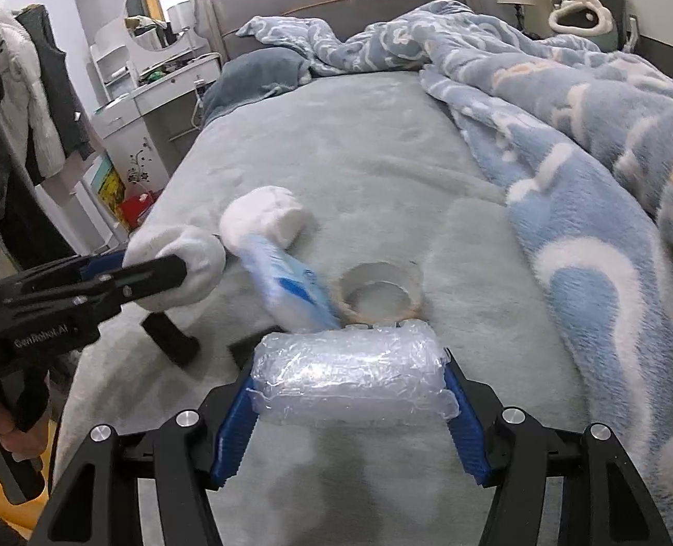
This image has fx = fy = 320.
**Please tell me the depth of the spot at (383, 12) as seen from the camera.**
approximately 1.281 m

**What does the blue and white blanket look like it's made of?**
It looks like soft, fluffy fleece.

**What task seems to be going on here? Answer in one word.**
Tidying

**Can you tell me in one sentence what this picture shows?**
Black grippers are handling small items, including a bundle of clear plastic and a white rolled-up item, above a bed with a grey cover and a blue and white blanket in a bedroom.

